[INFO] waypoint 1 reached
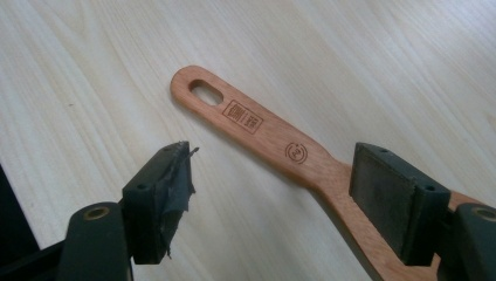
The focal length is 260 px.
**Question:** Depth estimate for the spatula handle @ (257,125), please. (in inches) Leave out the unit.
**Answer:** 5.5

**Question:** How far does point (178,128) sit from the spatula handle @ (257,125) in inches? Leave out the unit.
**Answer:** 1.7

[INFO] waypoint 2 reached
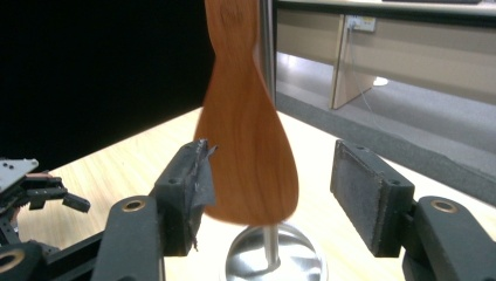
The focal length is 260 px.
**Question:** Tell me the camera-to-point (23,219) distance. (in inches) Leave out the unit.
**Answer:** 17.6

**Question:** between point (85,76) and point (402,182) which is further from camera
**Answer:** point (85,76)

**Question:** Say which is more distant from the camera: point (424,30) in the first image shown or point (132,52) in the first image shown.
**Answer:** point (424,30) in the first image shown

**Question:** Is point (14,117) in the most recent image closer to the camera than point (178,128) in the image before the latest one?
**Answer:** Nope.

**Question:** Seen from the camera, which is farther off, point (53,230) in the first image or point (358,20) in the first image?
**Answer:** point (358,20) in the first image

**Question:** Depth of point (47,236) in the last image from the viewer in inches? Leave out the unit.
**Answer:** 16.4

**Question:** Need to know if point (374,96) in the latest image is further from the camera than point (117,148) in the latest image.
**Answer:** Yep.

